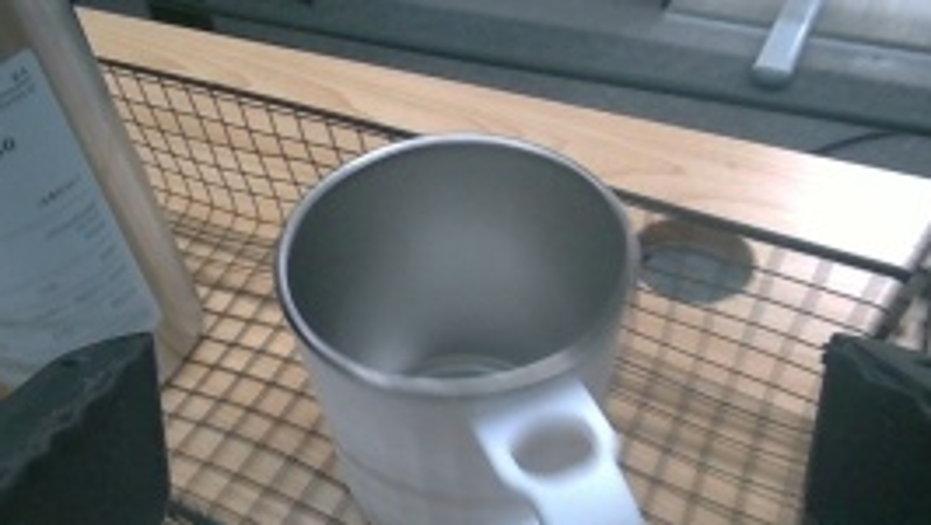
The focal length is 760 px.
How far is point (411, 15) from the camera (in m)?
1.696
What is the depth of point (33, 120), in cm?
20.5
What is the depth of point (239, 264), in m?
0.333
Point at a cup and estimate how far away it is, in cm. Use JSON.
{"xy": [460, 246], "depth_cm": 23.2}
